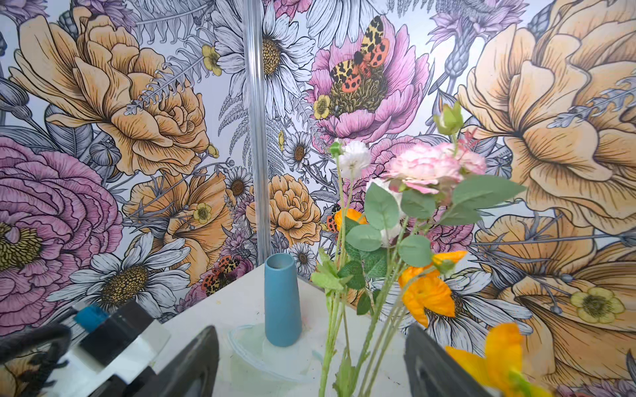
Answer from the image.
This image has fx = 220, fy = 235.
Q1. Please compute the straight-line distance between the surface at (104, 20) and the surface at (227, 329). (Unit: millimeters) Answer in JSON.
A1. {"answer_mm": 704}

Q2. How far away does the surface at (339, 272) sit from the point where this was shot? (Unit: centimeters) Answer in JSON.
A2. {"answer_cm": 23.1}

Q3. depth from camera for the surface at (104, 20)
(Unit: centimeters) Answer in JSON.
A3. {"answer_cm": 44.2}

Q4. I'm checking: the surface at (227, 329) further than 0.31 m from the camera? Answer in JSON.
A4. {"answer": true}

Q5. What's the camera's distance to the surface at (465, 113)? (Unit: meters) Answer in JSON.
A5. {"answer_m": 0.435}

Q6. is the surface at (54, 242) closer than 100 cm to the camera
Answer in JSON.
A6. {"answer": true}

